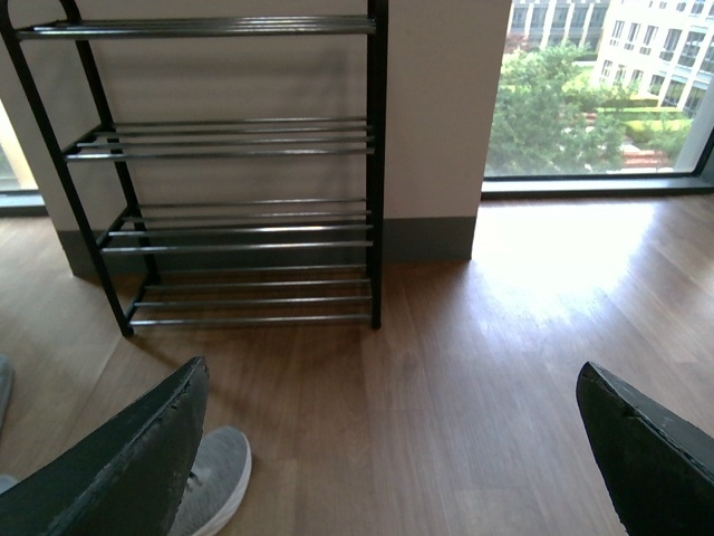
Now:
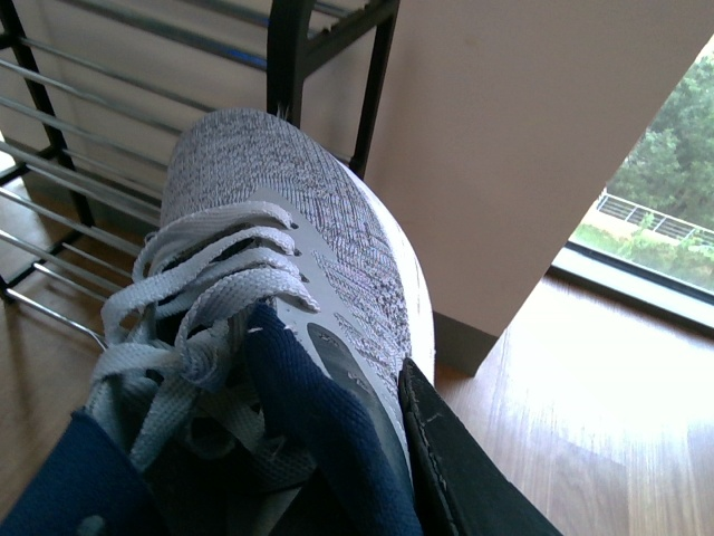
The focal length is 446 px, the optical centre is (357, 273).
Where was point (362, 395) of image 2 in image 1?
on the gripper
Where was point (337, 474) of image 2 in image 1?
on the gripper
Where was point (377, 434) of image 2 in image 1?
on the gripper
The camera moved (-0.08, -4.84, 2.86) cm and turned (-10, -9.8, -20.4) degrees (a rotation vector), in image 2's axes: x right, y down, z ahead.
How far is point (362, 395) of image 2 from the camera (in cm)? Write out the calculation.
Match in image 1: it moves with the camera, so can't triangulate
Depth ~ 7.6 cm
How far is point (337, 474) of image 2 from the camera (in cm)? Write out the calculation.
Match in image 1: it moves with the camera, so can't triangulate
Depth ~ 6.3 cm
